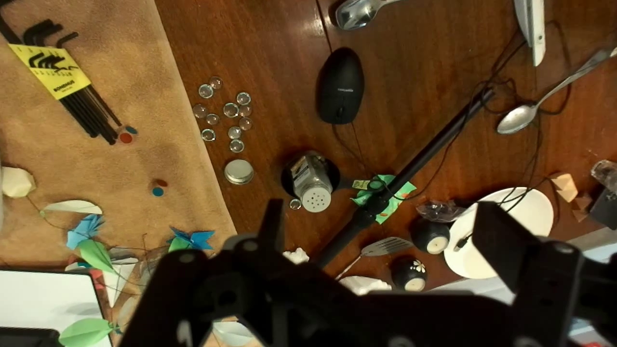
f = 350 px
In the comparison between the cloth at (144, 92) and the rod at (409, 169), the closer to the camera is the cloth.
The z-distance from the camera to pixel (567, 176) is 67.4 cm.
Measured in 3D, the distance from the table at (275, 62) to the cloth at (144, 92) is 17.8 cm.
